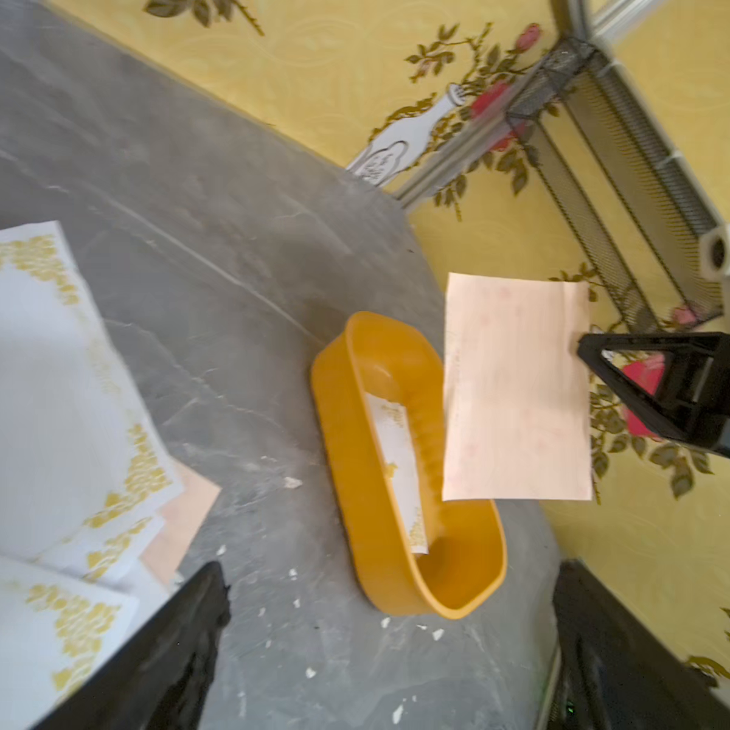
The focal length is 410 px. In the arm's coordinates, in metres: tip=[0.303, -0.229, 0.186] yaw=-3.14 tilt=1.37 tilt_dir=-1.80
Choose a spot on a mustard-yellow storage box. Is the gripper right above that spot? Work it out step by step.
Mustard-yellow storage box: at (368, 353)
Where the gripper would land: (81, 683)
Offset right in the picture ≈ 0.136 m
Offset up in the picture ≈ 0.277 m
Picture right, in the arm's axes = (cos(yaw), sin(yaw)) = (cos(-3.14), sin(-3.14)) = (-1.000, -0.002)
Picture up, in the arm's axes = (-sin(yaw), cos(yaw)) = (0.002, -1.000)
Move = offset right × picture right + offset up × picture up = 0.136 × (-1.000, -0.002) + 0.277 × (0.002, -1.000) = (-0.135, -0.277) m
Target = tip + move = (0.303, -0.229) + (-0.135, -0.277) = (0.168, -0.506) m
Length of the move = √((-0.135)² + (-0.277)²) = 0.308 m
Lined up (within 0.02 m)? 0.308 ≥ 0.02, so no
